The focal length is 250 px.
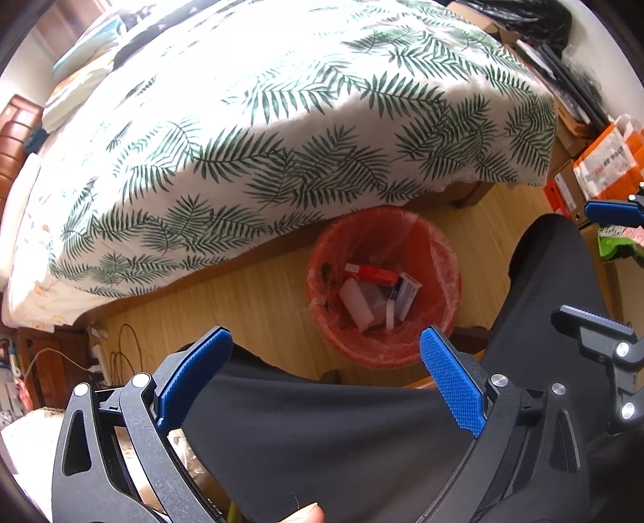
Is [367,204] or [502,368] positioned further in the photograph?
[367,204]

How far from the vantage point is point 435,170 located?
35.4 cm

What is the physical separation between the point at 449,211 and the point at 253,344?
2.546 feet

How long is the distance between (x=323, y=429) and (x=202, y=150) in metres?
0.31

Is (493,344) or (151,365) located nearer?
(493,344)

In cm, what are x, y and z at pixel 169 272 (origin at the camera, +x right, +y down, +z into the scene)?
(-31.7, 2.2, 45.4)

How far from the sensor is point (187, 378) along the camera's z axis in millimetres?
77

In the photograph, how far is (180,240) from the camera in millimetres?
358

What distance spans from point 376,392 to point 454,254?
330mm

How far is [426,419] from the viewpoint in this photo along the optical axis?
0.569ft

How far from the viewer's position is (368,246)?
56.9 centimetres

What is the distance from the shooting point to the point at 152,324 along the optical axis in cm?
80.3

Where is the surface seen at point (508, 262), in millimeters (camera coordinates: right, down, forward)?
(650, 0, 675)

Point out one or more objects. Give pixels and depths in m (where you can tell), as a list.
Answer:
- red box (372, 274): 0.607 m
- red trash bin (442, 281): 0.431 m
- white packet (356, 303): 0.600 m
- blue-and-white box (407, 295): 0.608 m
- fern-print cover (281, 141): 0.248 m
- power strip (100, 357)

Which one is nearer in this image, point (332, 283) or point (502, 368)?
point (502, 368)

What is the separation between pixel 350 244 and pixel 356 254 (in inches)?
1.94

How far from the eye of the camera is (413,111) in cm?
24.1

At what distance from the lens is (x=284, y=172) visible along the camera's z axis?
29.3 centimetres
